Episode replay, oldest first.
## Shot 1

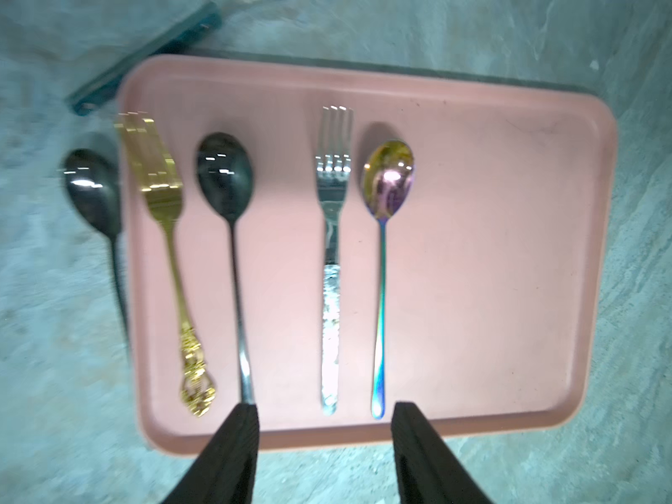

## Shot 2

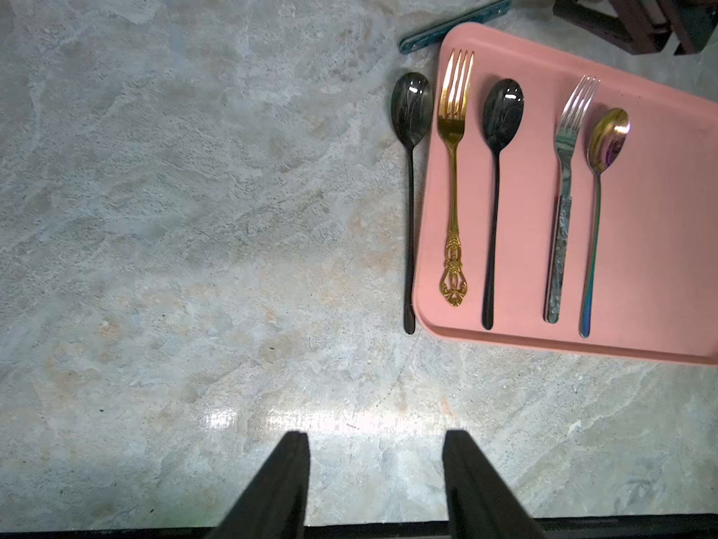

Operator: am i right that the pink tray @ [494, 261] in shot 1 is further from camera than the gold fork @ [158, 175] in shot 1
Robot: Yes
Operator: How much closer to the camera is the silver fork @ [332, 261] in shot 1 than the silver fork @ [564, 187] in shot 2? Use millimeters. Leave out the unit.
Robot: 61
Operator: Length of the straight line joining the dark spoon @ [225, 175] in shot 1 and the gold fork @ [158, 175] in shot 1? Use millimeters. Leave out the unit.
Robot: 53
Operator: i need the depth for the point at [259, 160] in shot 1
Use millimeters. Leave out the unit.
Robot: 214
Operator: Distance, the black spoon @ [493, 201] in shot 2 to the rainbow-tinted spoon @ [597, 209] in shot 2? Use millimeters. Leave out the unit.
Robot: 117
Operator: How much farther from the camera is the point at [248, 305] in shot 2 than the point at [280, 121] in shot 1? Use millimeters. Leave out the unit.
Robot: 39
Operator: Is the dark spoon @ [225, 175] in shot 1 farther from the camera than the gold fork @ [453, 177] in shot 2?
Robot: No
